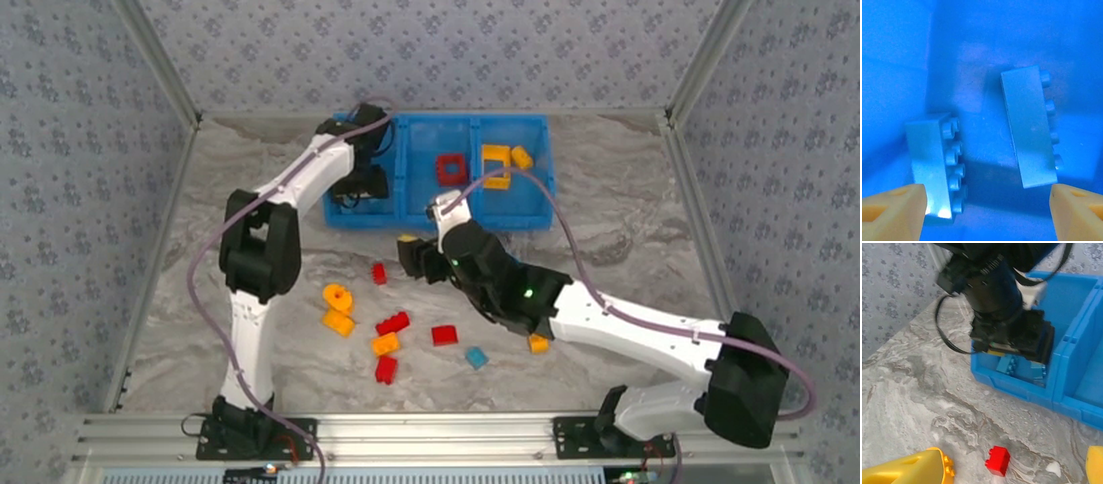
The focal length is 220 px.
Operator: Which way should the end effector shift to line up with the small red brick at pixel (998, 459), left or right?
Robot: left
